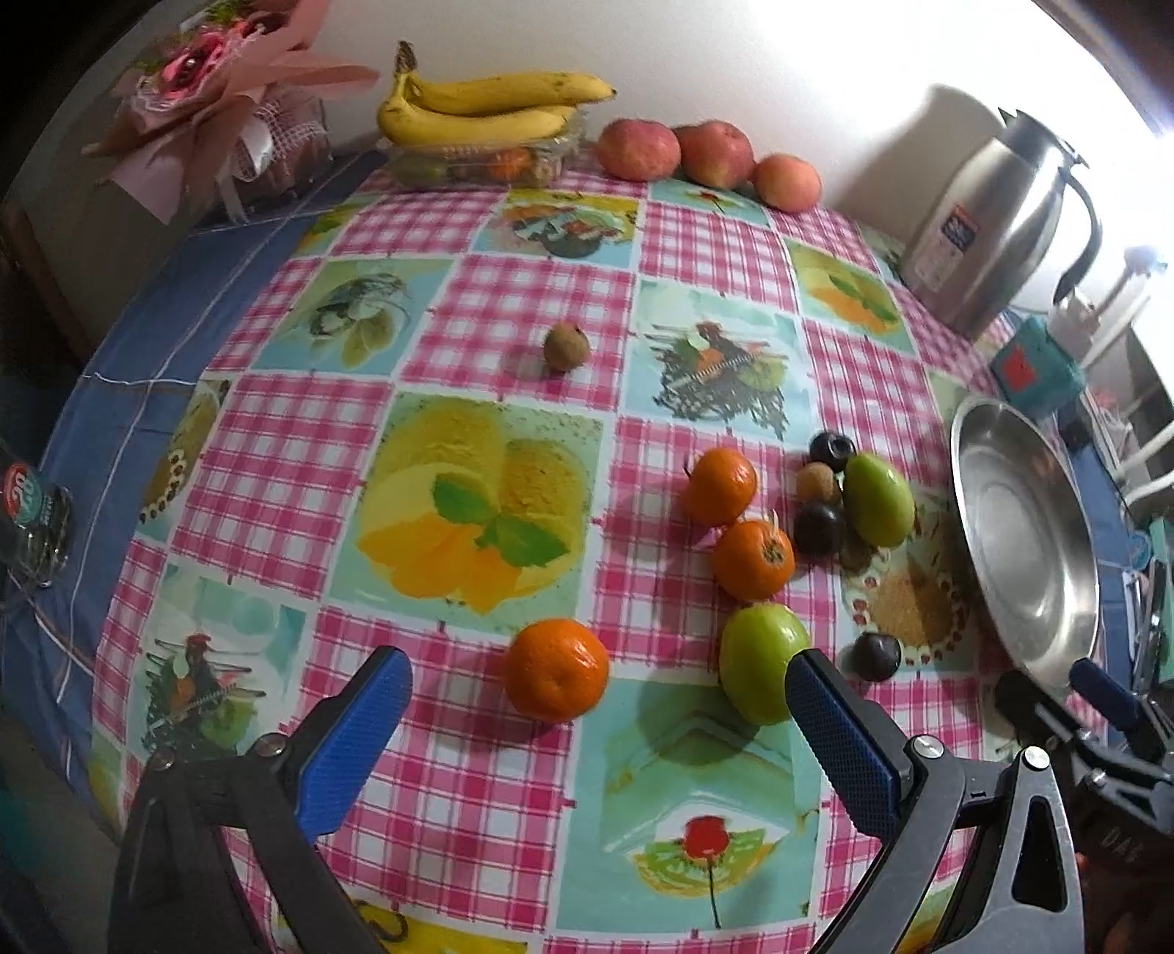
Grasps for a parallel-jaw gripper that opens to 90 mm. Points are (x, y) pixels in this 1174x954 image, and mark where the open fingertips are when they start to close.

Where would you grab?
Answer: [[481, 655], [629, 685]]

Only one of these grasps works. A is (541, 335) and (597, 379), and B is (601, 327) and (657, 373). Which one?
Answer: A

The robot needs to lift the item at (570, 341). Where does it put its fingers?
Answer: [[522, 357], [607, 361]]

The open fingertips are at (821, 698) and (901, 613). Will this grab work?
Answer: Yes

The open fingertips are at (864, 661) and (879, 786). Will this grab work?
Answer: No

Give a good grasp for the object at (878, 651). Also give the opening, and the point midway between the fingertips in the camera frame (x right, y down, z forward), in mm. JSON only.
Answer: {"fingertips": [[863, 615], [872, 706]], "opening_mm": 47, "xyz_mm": [136, 71, 187]}

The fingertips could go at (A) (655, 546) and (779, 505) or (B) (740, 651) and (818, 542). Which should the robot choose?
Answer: A

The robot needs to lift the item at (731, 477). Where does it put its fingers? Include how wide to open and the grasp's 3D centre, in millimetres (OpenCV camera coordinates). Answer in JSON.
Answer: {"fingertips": [[680, 553], [773, 517]], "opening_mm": 52, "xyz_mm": [62, 8, 201]}

